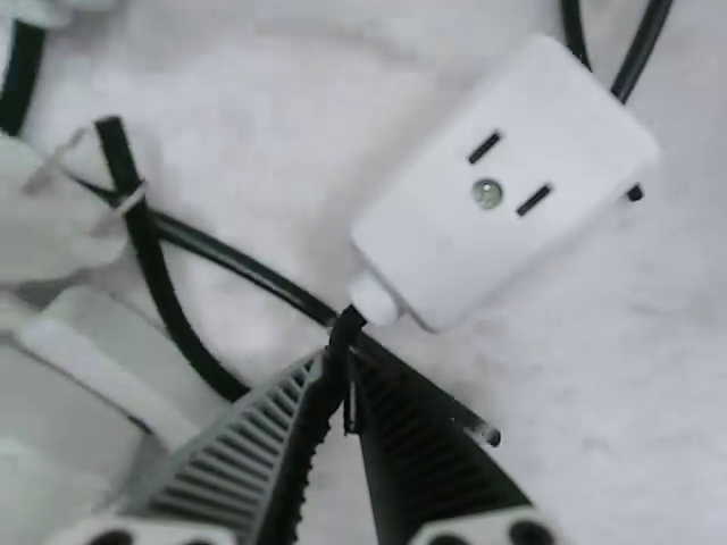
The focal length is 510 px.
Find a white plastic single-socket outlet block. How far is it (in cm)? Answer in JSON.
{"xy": [541, 150], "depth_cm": 9.1}
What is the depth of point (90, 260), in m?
0.108
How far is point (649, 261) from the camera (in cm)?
12.9
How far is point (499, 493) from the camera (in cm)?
8.4
